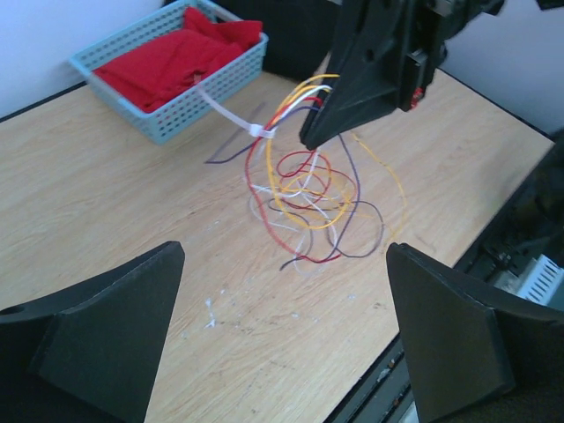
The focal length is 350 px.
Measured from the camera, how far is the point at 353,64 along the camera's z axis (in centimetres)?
23.7

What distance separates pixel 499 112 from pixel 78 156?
2.694 feet

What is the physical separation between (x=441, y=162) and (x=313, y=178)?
249 millimetres

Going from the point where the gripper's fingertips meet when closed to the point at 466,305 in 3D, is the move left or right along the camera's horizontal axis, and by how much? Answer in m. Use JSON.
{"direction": "right", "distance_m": 0.050}

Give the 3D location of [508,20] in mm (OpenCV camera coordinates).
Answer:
(458, -388, 691)

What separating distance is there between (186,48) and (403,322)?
2.184ft

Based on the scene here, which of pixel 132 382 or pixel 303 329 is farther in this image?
pixel 303 329

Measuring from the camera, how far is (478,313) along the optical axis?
0.252 ft

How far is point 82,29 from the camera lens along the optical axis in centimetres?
62.7

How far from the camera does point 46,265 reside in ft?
1.585

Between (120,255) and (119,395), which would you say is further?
(120,255)

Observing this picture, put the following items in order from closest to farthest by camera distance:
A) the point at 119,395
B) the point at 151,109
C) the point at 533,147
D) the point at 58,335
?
the point at 58,335, the point at 119,395, the point at 151,109, the point at 533,147

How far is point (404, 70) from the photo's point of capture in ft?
0.807

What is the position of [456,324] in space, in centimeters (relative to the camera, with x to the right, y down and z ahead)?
(4.4, 2.9, 8.7)

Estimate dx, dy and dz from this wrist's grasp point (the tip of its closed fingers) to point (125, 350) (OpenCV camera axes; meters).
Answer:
(-0.038, 0.021, -0.053)

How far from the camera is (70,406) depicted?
3.02 inches

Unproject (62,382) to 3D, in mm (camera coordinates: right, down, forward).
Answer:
(-45, 35, 70)

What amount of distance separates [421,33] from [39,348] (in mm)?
262

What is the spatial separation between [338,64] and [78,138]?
52.9 centimetres

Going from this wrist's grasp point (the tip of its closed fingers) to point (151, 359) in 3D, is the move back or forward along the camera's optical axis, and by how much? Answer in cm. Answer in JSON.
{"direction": "back", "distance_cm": 3.5}

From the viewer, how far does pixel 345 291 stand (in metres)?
0.501

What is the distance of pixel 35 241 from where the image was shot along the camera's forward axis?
1.638ft

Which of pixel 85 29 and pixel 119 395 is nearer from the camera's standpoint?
pixel 119 395

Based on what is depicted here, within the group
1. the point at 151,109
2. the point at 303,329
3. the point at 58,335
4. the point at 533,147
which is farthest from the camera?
the point at 533,147

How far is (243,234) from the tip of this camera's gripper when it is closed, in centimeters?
38.7

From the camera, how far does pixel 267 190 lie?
1.891ft

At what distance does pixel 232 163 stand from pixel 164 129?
0.126 m
